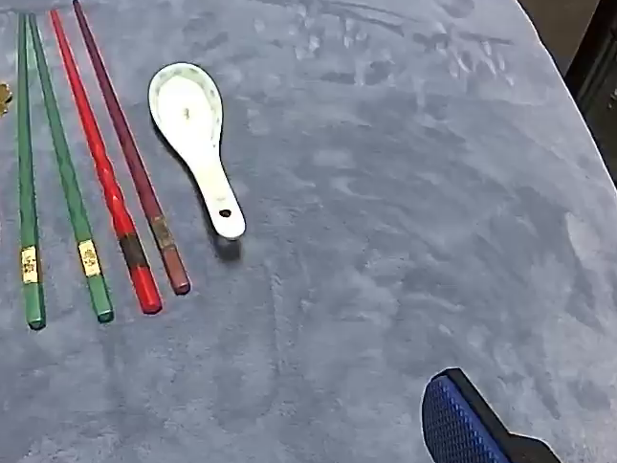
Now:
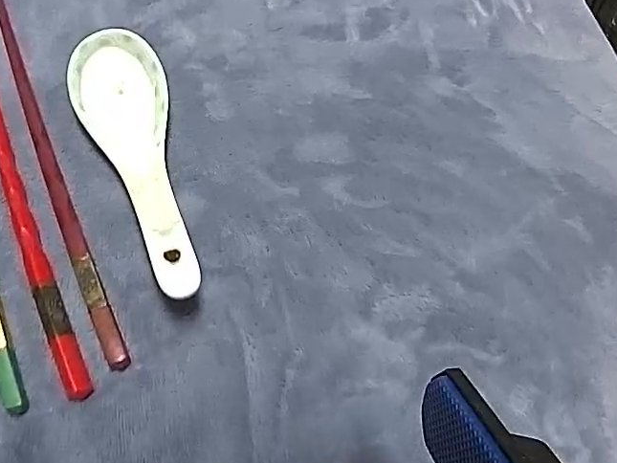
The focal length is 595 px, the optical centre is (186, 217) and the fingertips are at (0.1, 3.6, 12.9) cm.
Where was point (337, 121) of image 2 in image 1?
[345, 141]
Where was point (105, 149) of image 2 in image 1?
[176, 148]
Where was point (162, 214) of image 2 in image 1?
[218, 189]
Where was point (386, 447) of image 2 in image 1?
[374, 358]
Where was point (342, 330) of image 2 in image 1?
[343, 278]
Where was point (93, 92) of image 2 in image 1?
[166, 108]
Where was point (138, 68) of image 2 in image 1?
[200, 94]
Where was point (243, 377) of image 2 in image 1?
[271, 304]
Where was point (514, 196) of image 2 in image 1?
[477, 200]
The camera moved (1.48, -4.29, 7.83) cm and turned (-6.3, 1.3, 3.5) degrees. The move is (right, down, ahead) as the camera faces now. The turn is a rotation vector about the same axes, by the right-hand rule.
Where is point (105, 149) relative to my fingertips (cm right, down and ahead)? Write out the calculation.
In image 1: (176, 148)
Lens distortion: small
With the camera's turn undone = (176, 148) rotated by (6.3, -1.3, -3.5) degrees = (156, 82)
Parallax in y = 82 - 149 = -67 px
Pixels from centre = 82 - 217 = -135 px
Depth = (focal length * move down - pixels from centre * move ahead) / parallax = (595 * (-4.29) - (-135) * 7.83) / (-67) = (-2552.55 - (-1057.05)) / (-67) = -1495.5 / (-67) = 22.3 cm
Right of the camera = (x - centre x) * depth / focal length = (105 - 186) * 22.3 / 595 = -3.0 cm
Down from the camera = (y - centre y) * depth / focal length = (149 - 217) * 22.3 / 595 = -2.5 cm
From the fingertips = (right, down, depth) - fingertips = (-3.0, -2.5, 22.3) - (0.1, 3.6, 12.9) = (-3.1, -6.1, 9.4) cm
Would closing now pinch that exact spot? no
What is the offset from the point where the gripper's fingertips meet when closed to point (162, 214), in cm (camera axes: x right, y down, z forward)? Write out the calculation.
In image 1: (218, 189)
Lens distortion: small
With the camera's turn undone = (218, 189) rotated by (6.3, -1.3, -3.5) degrees = (201, 121)
Parallax in y = 121 - 214 = -93 px
Pixels from centre = 121 - 217 = -96 px
Depth = (focal length * move down - pixels from centre * move ahead) / parallax = (595 * (-4.29) - (-96) * 7.83) / (-93) = (-2552.55 - (-751.68)) / (-93) = -1800.87 / (-93) = 19.4 cm
Right of the camera = (x - centre x) * depth / focal length = (162 - 186) * 19.4 / 595 = -0.8 cm
Down from the camera = (y - centre y) * depth / focal length = (214 - 217) * 19.4 / 595 = -0.1 cm
From the fingertips = (right, down, depth) - fingertips = (-0.8, -0.1, 19.4) - (0.1, 3.6, 12.9) = (-0.9, -3.7, 6.5) cm
Would closing now pinch that exact spot? no
